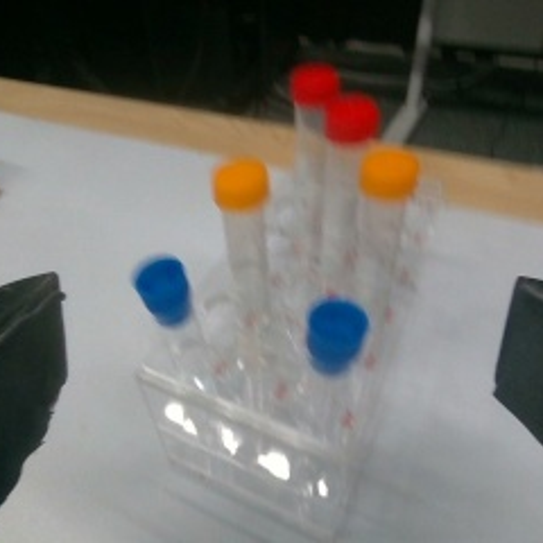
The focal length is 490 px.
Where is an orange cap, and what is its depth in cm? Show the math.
Pixel: (243, 186)
Opposite edges: (213, 184), (268, 184)
Span in pixels = 268 − 213 = 55 px
Actual span ≈ 1.9 cm
Depth = focal length × actual span / span in pixels = 490 × 1.9 / 55 = 16.9 cm
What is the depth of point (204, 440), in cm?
19.3
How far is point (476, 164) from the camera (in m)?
0.41
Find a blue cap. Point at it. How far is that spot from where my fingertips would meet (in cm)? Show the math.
Where the fingertips would meet: at (269, 299), depth ≈ 11.2 cm
Blue cap: at (161, 288), depth ≈ 14.7 cm
Ahead = object depth − fingertip depth = 14.7 − 11.2 = 3.5 cm
Right of the fingertips ≈ -2.9 cm
Down from the fingertips ≈ -0.1 cm
Straight-line distance = √(ahead² + right² + down²) = √(3.5² + (-2.9)² + (-0.1)²) = 4.5 cm
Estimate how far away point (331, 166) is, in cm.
20.7
